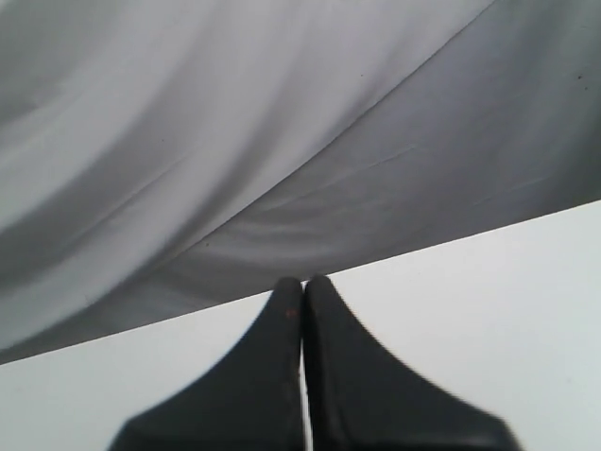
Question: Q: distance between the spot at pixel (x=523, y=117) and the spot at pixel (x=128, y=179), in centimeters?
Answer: 92.5

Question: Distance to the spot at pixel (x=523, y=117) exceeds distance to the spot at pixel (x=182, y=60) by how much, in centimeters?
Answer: 25.8

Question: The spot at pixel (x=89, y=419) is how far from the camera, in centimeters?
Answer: 58.6

